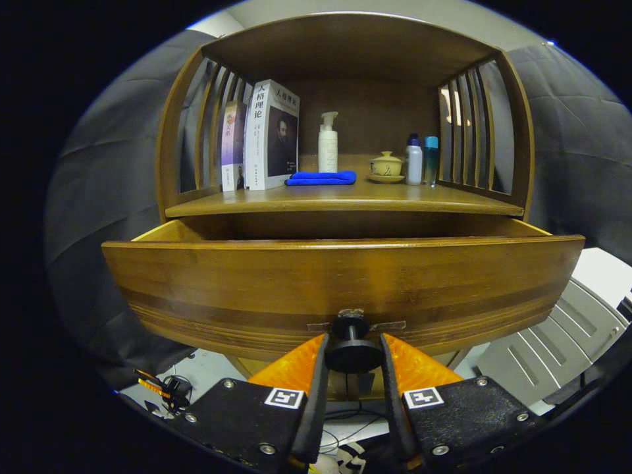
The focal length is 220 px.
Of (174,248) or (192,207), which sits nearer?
(174,248)

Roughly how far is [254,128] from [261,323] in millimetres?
372

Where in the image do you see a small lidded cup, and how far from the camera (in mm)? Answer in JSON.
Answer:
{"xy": [386, 164], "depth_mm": 415}

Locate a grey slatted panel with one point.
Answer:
(559, 342)

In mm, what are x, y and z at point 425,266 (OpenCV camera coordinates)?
(69, 21, 123)

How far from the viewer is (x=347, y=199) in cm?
24.8

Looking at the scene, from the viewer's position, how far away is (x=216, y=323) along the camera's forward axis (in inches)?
6.15

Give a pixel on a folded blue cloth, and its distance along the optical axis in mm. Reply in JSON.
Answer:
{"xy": [322, 178], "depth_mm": 421}

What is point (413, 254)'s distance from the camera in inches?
4.79

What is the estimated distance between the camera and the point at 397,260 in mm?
124

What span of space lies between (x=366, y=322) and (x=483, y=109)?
464 millimetres

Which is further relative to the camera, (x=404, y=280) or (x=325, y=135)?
(x=325, y=135)

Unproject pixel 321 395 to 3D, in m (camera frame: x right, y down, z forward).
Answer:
(-0.002, 0.079, 0.069)

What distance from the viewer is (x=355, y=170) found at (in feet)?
1.804

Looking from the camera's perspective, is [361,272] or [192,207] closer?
[361,272]

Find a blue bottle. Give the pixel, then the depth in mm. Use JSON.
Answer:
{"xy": [430, 160], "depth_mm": 418}

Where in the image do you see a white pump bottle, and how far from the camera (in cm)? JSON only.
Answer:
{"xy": [328, 143], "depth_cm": 43.5}

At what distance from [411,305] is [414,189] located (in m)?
0.276

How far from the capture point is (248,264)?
0.440 feet

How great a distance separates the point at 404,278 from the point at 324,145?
0.410m

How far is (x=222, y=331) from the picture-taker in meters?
0.158

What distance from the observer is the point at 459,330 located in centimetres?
13.5
